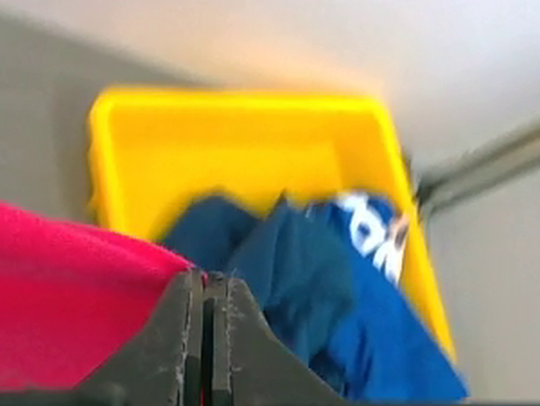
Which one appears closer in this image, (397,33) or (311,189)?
(397,33)

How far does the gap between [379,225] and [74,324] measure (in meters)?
0.38

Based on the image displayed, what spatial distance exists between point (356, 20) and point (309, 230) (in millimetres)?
149

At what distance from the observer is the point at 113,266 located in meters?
0.15

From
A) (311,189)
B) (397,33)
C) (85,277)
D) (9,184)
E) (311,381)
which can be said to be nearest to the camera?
(311,381)

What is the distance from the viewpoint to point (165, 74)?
0.55 metres

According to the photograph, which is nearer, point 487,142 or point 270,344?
point 270,344

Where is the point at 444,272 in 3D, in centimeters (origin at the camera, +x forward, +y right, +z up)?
(65.0, 15.8, -6.3)

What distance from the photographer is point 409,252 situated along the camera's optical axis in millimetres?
538

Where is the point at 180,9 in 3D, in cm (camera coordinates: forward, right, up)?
(48.9, -6.3, 13.5)

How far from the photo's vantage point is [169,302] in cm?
12.5

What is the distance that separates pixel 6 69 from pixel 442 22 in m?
0.30

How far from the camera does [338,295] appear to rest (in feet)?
1.50

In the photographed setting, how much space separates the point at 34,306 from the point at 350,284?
329 millimetres

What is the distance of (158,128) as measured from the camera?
49.7 centimetres

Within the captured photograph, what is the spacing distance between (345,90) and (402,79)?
4.6 cm

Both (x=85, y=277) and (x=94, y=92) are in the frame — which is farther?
(x=94, y=92)

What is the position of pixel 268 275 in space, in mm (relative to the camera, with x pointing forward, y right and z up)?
(426, -2, -44)

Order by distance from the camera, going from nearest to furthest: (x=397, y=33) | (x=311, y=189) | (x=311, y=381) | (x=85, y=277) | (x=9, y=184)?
1. (x=311, y=381)
2. (x=85, y=277)
3. (x=9, y=184)
4. (x=397, y=33)
5. (x=311, y=189)

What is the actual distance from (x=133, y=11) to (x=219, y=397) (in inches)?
17.71

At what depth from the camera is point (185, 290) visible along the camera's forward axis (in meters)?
0.13

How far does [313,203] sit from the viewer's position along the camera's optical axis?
0.52 metres

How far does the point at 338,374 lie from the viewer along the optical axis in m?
0.45
